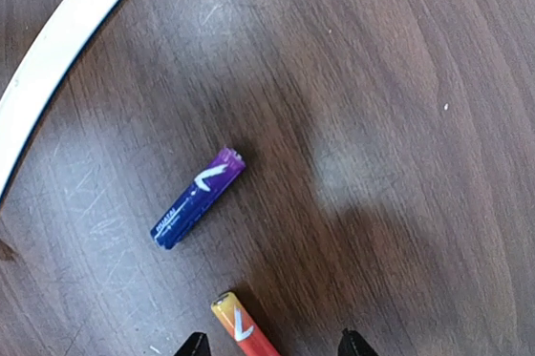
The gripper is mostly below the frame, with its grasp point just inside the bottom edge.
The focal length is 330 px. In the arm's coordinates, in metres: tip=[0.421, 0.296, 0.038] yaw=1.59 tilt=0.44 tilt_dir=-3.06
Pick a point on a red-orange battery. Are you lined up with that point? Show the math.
Red-orange battery: at (252, 339)
Where the gripper would land: (276, 318)
Offset right in the picture ≈ -0.009 m
Offset up in the picture ≈ -0.006 m
Picture right, in the arm's axes = (cos(yaw), sin(yaw)) = (cos(1.59), sin(1.59)) = (-0.019, 1.000)
Picture up, in the arm's axes = (-sin(yaw), cos(yaw)) = (-1.000, -0.019)
Move = offset right × picture right + offset up × picture up = -0.009 × (-0.019, 1.000) + (-0.006) × (-1.000, -0.019) = (0.006, -0.009) m
Goal = tip + move = (0.421, 0.296) + (0.006, -0.009) = (0.427, 0.287) m
Length of the move = √(0.006² + (-0.009)²) = 0.011 m
Lined up (within 0.02 m)? 0.011 < 0.02, so yes
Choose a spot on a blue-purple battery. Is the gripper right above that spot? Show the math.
Blue-purple battery: at (199, 198)
Where the gripper would land: (276, 318)
Offset right in the picture ≈ -0.025 m
Offset up in the picture ≈ 0.048 m
Picture right, in the arm's axes = (cos(yaw), sin(yaw)) = (cos(1.59), sin(1.59)) = (-0.019, 1.000)
Picture up, in the arm's axes = (-sin(yaw), cos(yaw)) = (-1.000, -0.019)
Move = offset right × picture right + offset up × picture up = -0.025 × (-0.019, 1.000) + 0.048 × (-1.000, -0.019) = (-0.048, -0.026) m
Goal = tip + move = (0.421, 0.296) + (-0.048, -0.026) = (0.373, 0.270) m
Length of the move = √((-0.048)² + (-0.026)²) = 0.055 m
Lined up (within 0.02 m)? 0.055 ≥ 0.02, so no
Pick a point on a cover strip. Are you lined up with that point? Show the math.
Cover strip: at (45, 73)
Where the gripper would land: (276, 318)
Offset right in the picture ≈ -0.103 m
Offset up in the picture ≈ 0.104 m
Picture right, in the arm's axes = (cos(yaw), sin(yaw)) = (cos(1.59), sin(1.59)) = (-0.019, 1.000)
Picture up, in the arm's axes = (-sin(yaw), cos(yaw)) = (-1.000, -0.019)
Move = offset right × picture right + offset up × picture up = -0.103 × (-0.019, 1.000) + 0.104 × (-1.000, -0.019) = (-0.102, -0.105) m
Goal = tip + move = (0.421, 0.296) + (-0.102, -0.105) = (0.319, 0.191) m
Length of the move = √((-0.102)² + (-0.105)²) = 0.146 m
Lined up (within 0.02 m)? 0.146 ≥ 0.02, so no
